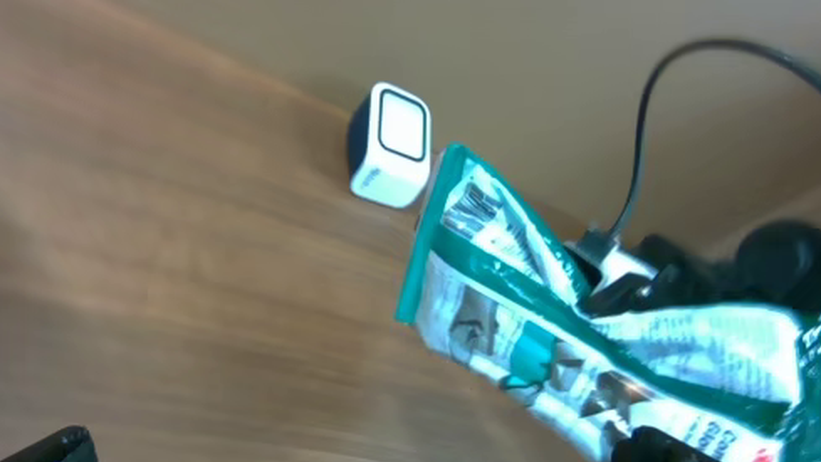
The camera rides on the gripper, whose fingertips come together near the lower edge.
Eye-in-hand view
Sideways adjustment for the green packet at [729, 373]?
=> From here, 19.7 cm right.
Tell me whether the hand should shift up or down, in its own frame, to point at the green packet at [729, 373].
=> Shift down.
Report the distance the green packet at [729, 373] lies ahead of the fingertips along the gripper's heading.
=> 16.5 cm along the approach axis.
